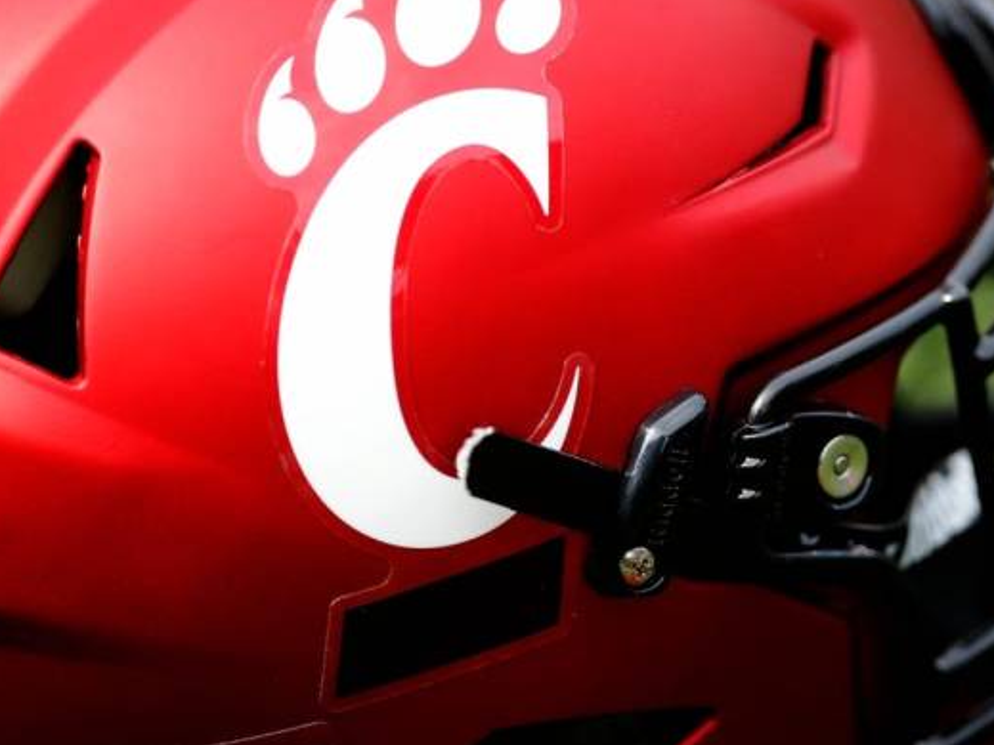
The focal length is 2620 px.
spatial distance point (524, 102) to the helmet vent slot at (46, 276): 11 centimetres
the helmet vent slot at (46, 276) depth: 54 centimetres
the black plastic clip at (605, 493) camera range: 56 centimetres
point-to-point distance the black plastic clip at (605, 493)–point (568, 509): 1 centimetre
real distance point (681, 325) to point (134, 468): 12 centimetres
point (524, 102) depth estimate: 56 centimetres
